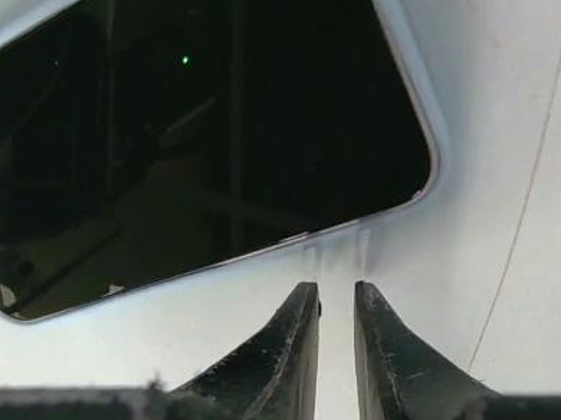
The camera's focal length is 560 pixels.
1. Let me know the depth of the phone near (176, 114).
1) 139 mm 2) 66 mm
1
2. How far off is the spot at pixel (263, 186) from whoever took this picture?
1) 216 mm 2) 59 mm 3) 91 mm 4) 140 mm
4
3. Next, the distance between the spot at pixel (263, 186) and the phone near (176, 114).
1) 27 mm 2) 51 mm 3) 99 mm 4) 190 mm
1
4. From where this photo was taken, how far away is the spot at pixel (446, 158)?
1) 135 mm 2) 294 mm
1
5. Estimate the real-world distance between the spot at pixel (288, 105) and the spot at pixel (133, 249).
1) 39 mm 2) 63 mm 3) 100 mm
2
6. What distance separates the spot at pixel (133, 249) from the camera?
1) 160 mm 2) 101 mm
1
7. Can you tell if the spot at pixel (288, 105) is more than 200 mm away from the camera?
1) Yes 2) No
2
